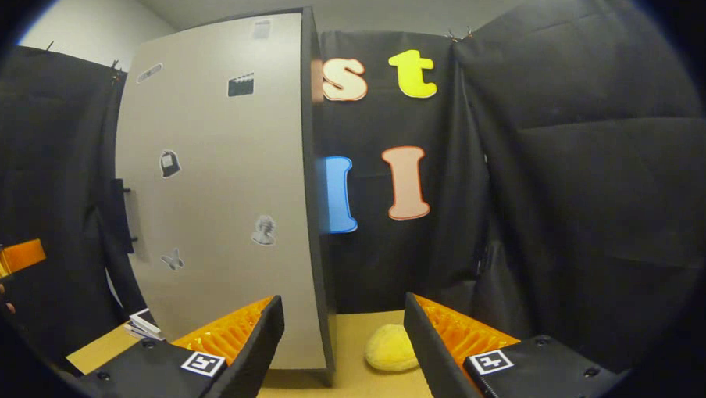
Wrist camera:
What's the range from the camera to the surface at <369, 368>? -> Around 54.1 cm
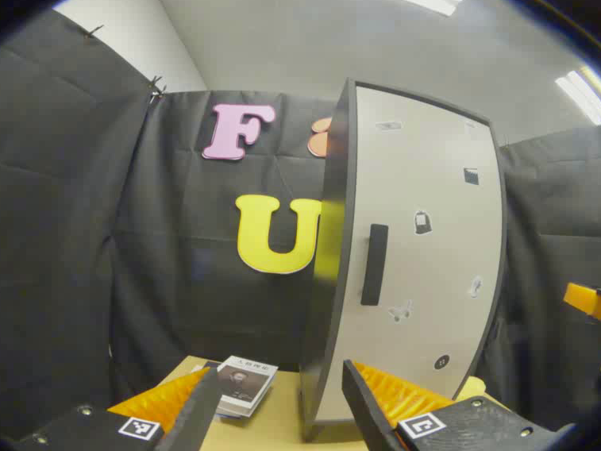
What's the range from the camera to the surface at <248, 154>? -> Around 106.5 cm
